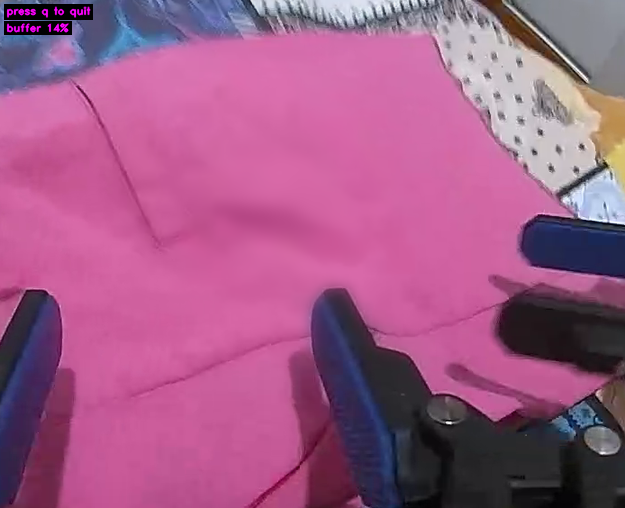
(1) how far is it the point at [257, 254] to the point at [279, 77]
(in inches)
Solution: 4.4
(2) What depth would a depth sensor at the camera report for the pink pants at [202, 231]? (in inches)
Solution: 7.7
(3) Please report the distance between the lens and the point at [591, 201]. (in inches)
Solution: 15.4
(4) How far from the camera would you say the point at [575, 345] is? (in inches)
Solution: 5.3
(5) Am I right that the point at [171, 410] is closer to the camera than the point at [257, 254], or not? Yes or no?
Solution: yes
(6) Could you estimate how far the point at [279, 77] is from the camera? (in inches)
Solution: 10.5
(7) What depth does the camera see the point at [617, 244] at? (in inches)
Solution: 6.9
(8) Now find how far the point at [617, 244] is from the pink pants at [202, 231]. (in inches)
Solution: 5.9
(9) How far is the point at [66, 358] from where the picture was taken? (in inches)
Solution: 6.1
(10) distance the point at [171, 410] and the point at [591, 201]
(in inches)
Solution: 14.2
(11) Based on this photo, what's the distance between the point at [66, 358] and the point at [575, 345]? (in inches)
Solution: 5.7
